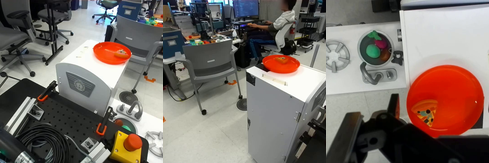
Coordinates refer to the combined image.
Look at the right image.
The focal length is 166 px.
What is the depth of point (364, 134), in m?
0.106
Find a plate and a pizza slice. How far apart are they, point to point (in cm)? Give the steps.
Plate: at (451, 90), depth: about 40.1 cm
Pizza slice: at (426, 112), depth: about 40.1 cm
Offset in the image plane: about 7.9 cm
Depth offset = 40.1 - 40.1 = 0.0 cm
Straight-line distance = sqrt(offset in the image plane^2 + depth offset^2) = sqrt(7.9^2 + 0.0^2) = 7.9 cm
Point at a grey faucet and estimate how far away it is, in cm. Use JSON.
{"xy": [380, 76], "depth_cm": 74.8}
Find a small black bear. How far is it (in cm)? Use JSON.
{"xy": [397, 58], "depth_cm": 73.4}
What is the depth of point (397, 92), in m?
1.267
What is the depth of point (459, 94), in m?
0.403
